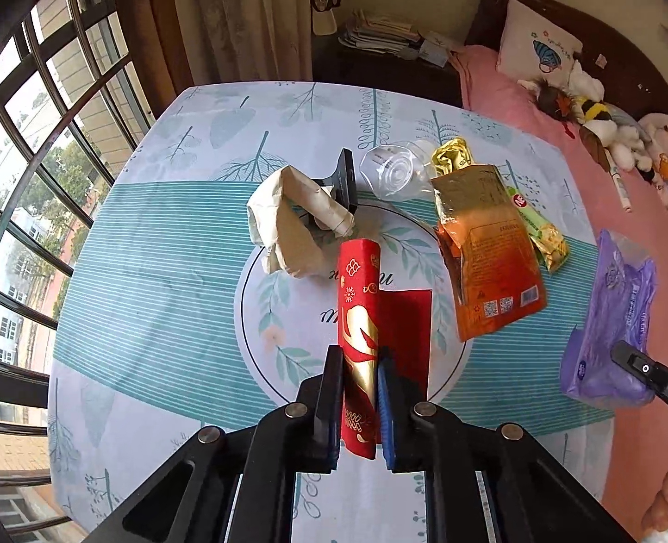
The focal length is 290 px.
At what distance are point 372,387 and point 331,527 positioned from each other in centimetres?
17.3

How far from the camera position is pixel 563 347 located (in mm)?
221

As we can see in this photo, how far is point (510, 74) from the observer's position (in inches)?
27.81

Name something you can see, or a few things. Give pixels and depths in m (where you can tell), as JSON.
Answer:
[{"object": "crumpled brown paper bag", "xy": [289, 228], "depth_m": 0.211}, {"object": "flat red sheet", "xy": [407, 334]}, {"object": "red envelope", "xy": [361, 302], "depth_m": 0.121}, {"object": "green wrapper", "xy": [537, 228], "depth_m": 0.255}, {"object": "table", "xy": [159, 293], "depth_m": 0.237}, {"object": "clear plastic cup", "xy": [393, 175]}]

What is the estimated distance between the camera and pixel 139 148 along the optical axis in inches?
12.62

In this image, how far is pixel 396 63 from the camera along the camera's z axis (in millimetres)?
791

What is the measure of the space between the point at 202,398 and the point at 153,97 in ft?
2.569

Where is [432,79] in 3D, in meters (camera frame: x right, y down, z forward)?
(0.333, -0.693, 0.803)

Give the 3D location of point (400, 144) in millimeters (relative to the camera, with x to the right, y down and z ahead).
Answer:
(79, -158, 319)

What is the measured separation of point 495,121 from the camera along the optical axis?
362mm

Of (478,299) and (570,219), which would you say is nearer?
(478,299)

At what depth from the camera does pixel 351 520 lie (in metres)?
0.163

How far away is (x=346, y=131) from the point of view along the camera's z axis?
0.325m

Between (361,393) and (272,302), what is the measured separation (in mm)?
151

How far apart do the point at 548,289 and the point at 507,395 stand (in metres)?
0.130

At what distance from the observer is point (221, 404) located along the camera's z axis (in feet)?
0.659

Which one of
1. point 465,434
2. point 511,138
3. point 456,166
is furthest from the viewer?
point 511,138

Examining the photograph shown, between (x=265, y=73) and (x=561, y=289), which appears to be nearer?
(x=561, y=289)
